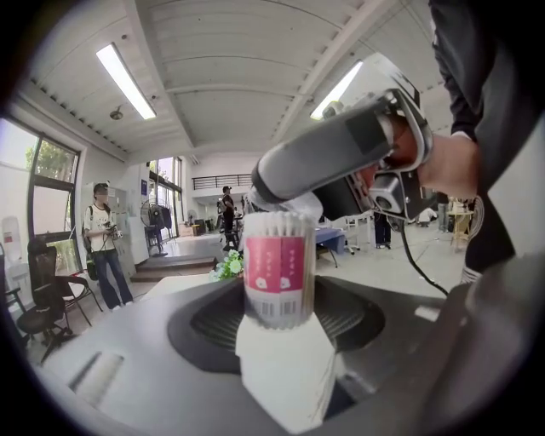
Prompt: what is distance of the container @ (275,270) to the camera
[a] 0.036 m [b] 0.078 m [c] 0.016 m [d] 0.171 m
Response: b

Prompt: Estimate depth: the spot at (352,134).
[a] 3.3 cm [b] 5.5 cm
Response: b

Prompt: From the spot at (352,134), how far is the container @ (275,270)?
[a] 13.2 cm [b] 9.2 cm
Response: b

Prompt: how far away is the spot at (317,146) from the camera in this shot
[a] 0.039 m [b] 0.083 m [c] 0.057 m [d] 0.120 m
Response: c

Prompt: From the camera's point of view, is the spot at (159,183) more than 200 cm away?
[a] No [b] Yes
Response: b

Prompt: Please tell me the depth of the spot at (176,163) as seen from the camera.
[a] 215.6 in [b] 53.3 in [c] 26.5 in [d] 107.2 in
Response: a

